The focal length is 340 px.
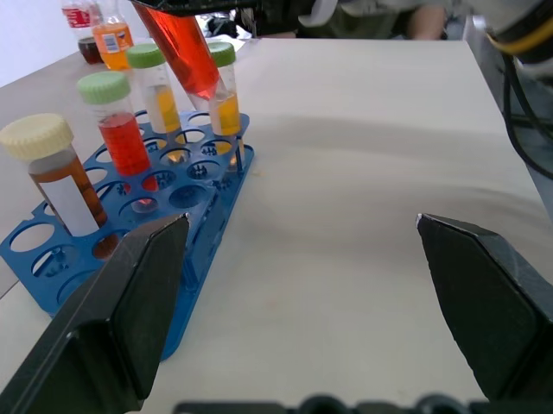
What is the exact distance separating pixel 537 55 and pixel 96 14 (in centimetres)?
68.8

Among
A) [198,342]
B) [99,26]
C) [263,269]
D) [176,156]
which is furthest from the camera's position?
[99,26]

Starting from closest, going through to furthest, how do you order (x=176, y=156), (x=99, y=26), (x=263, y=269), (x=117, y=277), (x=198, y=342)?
(x=117, y=277)
(x=198, y=342)
(x=263, y=269)
(x=176, y=156)
(x=99, y=26)

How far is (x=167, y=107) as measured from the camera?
1.057 feet

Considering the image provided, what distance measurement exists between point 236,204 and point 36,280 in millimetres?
167

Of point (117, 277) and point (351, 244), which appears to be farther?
point (351, 244)

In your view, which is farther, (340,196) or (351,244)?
(340,196)

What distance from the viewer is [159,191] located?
262 mm

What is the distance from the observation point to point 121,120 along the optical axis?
0.254 meters

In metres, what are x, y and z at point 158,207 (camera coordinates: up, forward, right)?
(0.000, 0.249, -0.086)

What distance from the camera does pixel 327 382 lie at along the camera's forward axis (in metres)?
0.191

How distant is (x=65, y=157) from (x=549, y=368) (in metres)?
0.230

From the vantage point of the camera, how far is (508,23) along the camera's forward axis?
0.214 meters

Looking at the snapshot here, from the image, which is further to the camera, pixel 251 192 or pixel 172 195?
pixel 251 192

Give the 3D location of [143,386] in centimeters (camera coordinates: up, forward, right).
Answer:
(-3.6, 6.8, -2.7)

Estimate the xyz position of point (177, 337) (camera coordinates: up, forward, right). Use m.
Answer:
(-0.082, 0.213, -0.062)

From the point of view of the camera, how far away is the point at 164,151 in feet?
1.009

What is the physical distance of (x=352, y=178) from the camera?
0.333 metres

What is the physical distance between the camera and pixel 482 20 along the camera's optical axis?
0.226 m

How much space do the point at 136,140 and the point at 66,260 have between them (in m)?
0.105

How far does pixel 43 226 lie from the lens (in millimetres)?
285

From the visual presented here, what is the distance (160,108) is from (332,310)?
0.238 metres

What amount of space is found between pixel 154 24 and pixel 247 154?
0.178 meters
